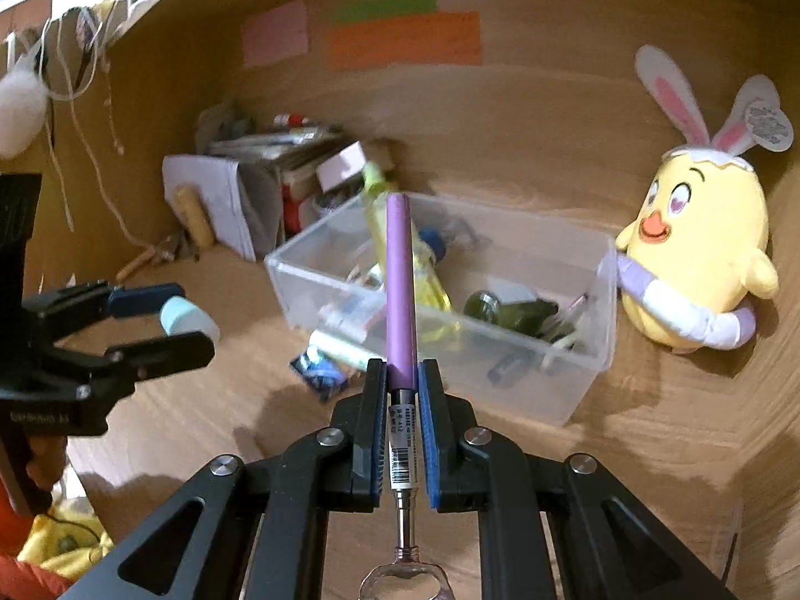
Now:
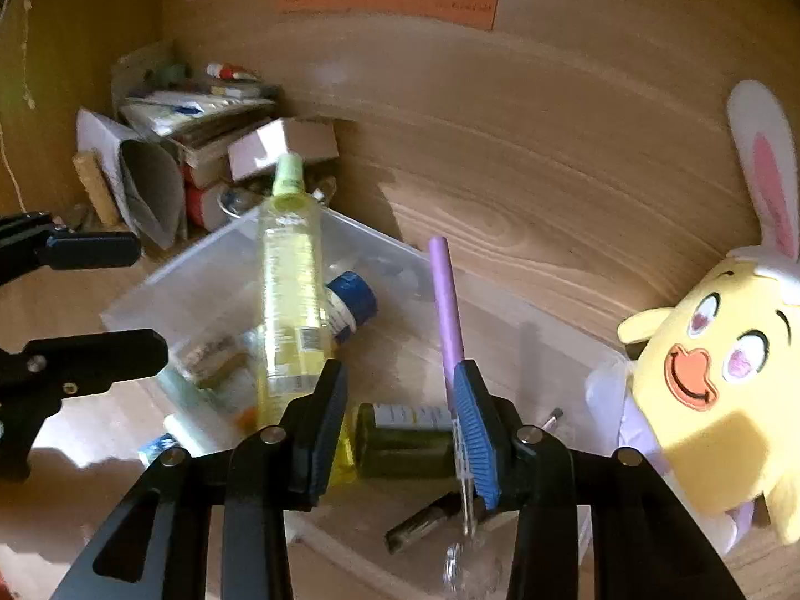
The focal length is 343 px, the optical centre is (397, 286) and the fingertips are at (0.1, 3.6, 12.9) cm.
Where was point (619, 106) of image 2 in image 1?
[572, 92]
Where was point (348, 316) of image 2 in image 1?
[432, 254]
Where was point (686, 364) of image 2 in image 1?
[649, 223]
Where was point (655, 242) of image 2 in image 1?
[622, 174]
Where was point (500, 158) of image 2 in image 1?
[506, 145]
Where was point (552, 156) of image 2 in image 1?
[540, 136]
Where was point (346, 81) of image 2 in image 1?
[391, 114]
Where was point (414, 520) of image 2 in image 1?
[506, 360]
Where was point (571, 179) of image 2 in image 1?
[556, 147]
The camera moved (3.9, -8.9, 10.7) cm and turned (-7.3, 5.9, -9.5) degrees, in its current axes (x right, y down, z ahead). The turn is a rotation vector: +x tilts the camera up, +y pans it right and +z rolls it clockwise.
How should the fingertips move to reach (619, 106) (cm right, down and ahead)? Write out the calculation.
In image 1: (572, 92)
Lens distortion: too large to triangulate
Estimated depth: about 16.5 cm
Right of the camera: about 14.4 cm
Down from the camera: about -11.7 cm
Offset = (right, down, depth) - fingertips = (14.4, -11.7, 16.5) - (0.1, 3.6, 12.9) = (14.3, -15.3, 3.6) cm
Between the fingers? no
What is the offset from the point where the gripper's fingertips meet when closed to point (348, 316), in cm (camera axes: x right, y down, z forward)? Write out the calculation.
In image 1: (432, 254)
Lens distortion: small
Corrected for the turn = (432, 254) rotated by (7.3, -5.9, 9.5) degrees = (406, 213)
Shift in y = 213 - 316 = -103 px
Pixels from centre = 213 - 286 = -73 px
Depth = (focal length * move down - pixels from centre * move ahead) / shift = (343 * (-8.9) - (-73) * 10.7) / (-103) = (-3052.7 - (-781.1)) / (-103) = -2271.6 / (-103) = 22.1 cm
Right of the camera = (x - centre x) * depth / focal length = (348 - 397) * 22.1 / 343 = -3.2 cm
Down from the camera = (y - centre y) * depth / focal length = (316 - 286) * 22.1 / 343 = 1.9 cm
Offset = (right, down, depth) - fingertips = (-3.2, 1.9, 22.1) - (0.1, 3.6, 12.9) = (-3.3, -1.7, 9.2) cm
Between the fingers? no
